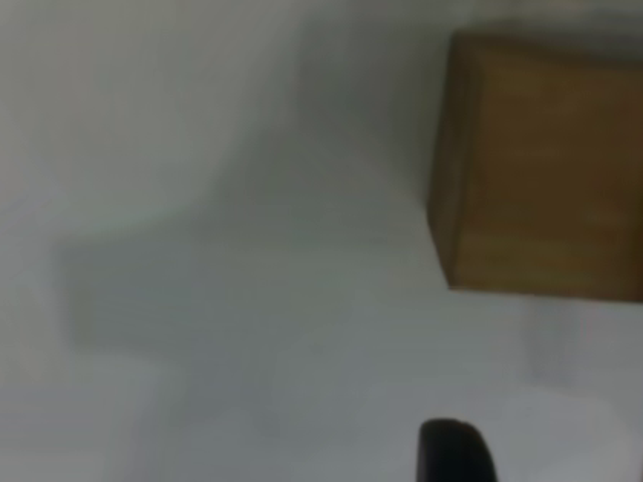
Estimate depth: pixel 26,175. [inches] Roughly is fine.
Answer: 7 inches
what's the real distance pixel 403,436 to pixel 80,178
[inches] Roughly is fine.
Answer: 3 inches
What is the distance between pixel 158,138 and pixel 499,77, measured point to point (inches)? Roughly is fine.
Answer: 3 inches
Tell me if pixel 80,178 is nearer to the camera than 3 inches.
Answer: nope
